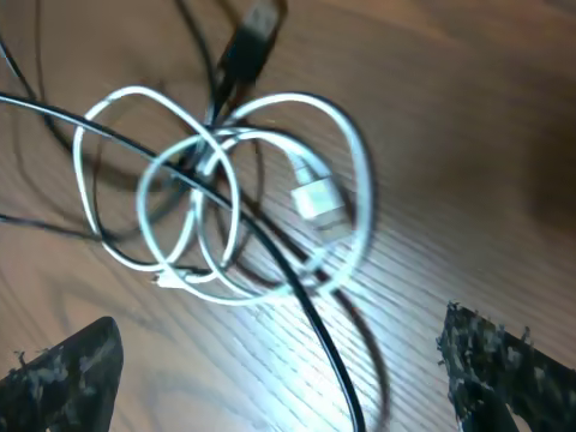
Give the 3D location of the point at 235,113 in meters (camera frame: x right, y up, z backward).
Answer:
(-0.024, 0.047, -0.176)

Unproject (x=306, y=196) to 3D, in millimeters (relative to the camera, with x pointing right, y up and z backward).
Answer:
(8, 8, -165)

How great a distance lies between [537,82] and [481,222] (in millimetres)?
48

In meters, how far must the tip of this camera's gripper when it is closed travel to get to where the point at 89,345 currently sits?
0.041

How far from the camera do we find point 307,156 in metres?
0.163

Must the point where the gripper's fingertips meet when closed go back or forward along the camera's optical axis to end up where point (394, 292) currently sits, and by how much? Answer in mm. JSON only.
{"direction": "forward", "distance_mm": 58}

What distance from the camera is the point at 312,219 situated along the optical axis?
0.542 ft

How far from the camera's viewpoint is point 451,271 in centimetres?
14.3

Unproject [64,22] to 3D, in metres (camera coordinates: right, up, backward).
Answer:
(-0.134, 0.116, -0.224)

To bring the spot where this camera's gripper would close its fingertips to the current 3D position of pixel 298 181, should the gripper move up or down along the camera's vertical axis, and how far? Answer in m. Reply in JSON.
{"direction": "up", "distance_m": 0.049}

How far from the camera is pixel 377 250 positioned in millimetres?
154

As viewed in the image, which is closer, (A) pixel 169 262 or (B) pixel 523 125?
(B) pixel 523 125

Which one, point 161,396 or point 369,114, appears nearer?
point 369,114

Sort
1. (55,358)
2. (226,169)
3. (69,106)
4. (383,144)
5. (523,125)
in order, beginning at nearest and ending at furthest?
(55,358)
(523,125)
(383,144)
(226,169)
(69,106)

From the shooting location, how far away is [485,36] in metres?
0.132

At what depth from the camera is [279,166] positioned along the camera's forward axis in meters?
0.170

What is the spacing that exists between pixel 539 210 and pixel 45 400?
145 mm

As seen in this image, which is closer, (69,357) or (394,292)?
(69,357)

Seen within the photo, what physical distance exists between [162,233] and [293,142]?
8.9 cm

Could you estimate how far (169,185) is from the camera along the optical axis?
19.9cm

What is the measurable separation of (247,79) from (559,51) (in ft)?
0.374

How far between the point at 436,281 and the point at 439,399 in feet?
0.149

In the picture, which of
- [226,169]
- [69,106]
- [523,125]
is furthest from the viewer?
[69,106]

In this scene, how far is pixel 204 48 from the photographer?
0.181 meters

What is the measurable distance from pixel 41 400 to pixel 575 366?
151mm

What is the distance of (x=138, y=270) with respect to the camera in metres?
0.216

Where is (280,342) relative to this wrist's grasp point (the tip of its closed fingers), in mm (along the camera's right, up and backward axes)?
(1, -23, -83)
